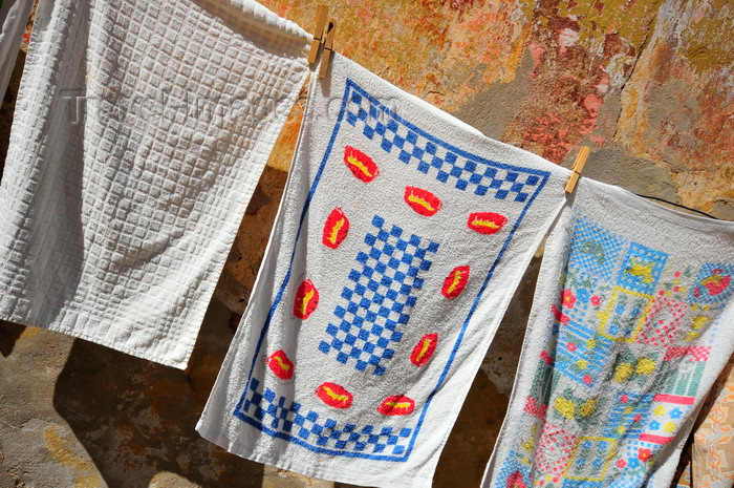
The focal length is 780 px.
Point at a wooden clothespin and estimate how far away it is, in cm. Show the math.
Pixel: (318, 33)
Edges: (311, 63), (324, 5)
Apparent size = √((324 - 311)² + (63 - 5)²) = 59 px
Actual size ≈ 7.0 cm
Distance = focal length · actual size / apparent size = 780 · 7.0 / 59 = 92.5 cm
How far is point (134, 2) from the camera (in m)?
0.926
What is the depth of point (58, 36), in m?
0.913
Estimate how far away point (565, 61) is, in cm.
113.5
